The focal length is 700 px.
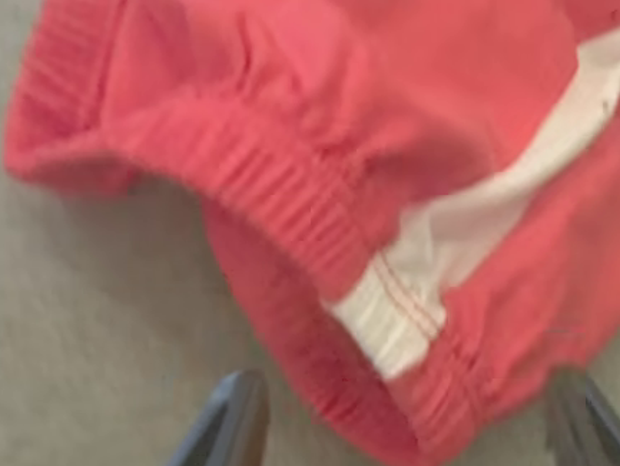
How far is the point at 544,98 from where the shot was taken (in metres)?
0.212

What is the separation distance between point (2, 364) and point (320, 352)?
0.065 meters

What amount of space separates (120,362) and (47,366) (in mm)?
14

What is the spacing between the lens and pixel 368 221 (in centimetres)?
12.8

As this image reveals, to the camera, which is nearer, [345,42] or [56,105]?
[345,42]

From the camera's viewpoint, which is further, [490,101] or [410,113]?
[490,101]

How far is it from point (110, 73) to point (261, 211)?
0.205ft

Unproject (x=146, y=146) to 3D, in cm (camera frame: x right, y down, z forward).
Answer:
(-2.8, -1.5, 13.0)

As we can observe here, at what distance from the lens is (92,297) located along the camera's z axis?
163mm

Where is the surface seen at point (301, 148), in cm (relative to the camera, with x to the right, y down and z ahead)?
(-0.1, -1.4, 12.3)

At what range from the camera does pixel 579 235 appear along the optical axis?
17.9 cm

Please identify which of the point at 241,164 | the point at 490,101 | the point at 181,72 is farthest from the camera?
the point at 490,101

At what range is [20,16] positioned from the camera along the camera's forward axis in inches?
8.19

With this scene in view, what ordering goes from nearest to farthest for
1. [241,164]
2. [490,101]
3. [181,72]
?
[241,164], [181,72], [490,101]

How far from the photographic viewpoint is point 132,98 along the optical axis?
15.8 centimetres

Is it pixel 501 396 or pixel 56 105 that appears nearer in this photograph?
pixel 501 396

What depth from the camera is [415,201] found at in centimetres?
14.4

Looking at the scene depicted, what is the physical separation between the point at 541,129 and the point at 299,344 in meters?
0.107

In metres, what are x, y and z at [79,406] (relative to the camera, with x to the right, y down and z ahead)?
(-0.048, 0.036, 0.149)

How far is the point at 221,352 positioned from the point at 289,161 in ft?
0.200

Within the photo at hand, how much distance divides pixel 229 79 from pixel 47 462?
8.3 cm

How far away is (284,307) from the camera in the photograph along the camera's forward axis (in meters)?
0.138

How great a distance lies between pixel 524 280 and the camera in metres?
0.156
